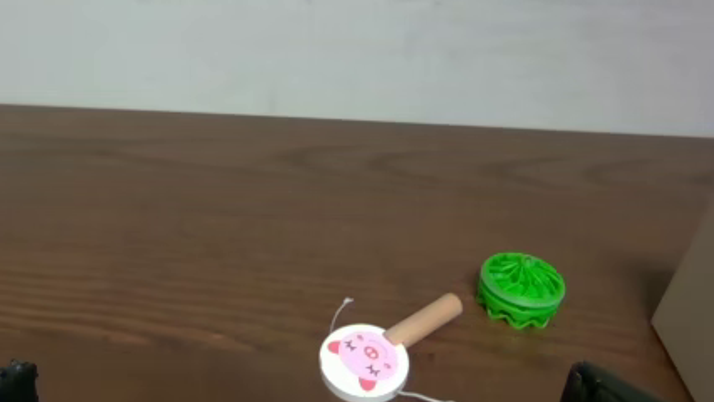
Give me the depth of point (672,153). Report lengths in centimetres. 60.7cm
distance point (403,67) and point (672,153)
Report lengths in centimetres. 29.6cm
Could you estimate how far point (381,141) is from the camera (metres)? 0.577m
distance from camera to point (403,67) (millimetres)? 586mm
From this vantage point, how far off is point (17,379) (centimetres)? 8.5cm
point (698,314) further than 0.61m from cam no
